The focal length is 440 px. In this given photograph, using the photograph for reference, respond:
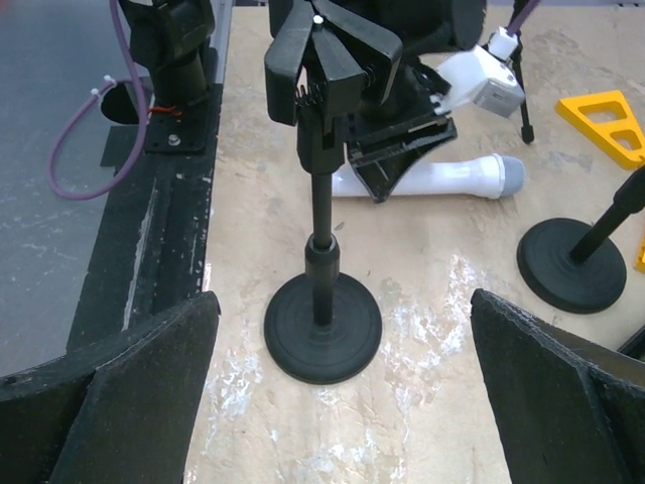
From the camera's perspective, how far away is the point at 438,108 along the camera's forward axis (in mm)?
359

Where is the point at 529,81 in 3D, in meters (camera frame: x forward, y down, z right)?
(0.611, -0.230, 0.297)

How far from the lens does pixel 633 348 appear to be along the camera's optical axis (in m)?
0.366

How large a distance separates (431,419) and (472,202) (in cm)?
24.8

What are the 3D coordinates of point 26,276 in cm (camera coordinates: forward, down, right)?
(43.6, 3.4, -28.6)

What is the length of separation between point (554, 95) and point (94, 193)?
0.602 metres

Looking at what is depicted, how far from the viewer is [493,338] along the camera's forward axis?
122 millimetres

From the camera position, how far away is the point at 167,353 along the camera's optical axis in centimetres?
11.0

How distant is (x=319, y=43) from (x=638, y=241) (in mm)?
472

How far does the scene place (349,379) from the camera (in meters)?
0.387

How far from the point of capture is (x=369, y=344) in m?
0.392

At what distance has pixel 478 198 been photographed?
1.627 feet

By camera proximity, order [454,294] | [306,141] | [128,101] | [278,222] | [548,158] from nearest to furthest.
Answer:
1. [306,141]
2. [454,294]
3. [278,222]
4. [548,158]
5. [128,101]

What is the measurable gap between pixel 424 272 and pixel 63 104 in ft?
1.620

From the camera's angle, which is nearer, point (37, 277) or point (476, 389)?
point (476, 389)

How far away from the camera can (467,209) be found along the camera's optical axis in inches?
19.20

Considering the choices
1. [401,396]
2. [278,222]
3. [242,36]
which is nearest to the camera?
[401,396]

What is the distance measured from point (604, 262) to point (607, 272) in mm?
11

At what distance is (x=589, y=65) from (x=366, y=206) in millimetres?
440

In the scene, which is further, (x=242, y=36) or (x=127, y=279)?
(x=242, y=36)

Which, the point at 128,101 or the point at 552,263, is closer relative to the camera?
the point at 552,263

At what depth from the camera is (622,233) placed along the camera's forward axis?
46.9cm

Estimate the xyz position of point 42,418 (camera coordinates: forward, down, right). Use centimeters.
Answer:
(6.8, 2.7, -4.3)
